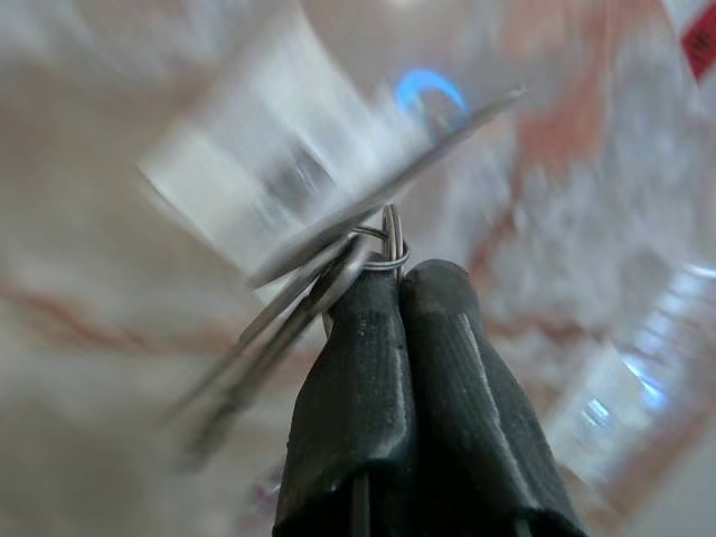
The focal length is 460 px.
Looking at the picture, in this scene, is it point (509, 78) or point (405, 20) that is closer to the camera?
point (405, 20)

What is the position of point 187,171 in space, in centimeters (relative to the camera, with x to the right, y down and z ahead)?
(-7.2, -4.1, 18.6)

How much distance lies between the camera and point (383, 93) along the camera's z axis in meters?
0.212

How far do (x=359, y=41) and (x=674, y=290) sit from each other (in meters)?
0.326

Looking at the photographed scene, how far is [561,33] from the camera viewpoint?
0.802 ft

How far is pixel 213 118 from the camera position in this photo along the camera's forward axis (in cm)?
18.4

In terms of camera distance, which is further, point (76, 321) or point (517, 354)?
point (517, 354)

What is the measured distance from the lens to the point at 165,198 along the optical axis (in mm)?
185

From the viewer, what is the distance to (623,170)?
29.6 cm

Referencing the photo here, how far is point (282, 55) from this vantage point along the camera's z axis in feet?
0.619

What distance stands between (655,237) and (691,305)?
10.0 centimetres

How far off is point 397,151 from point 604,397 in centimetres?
28.2

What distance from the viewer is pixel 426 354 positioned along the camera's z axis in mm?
66

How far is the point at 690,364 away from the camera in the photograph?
41.3cm

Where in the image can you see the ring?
(392, 247)

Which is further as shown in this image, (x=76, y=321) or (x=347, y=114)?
(x=347, y=114)

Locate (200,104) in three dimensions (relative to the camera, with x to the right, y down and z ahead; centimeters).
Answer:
(-6.5, -6.7, 18.1)

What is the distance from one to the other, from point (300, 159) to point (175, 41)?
0.066 m
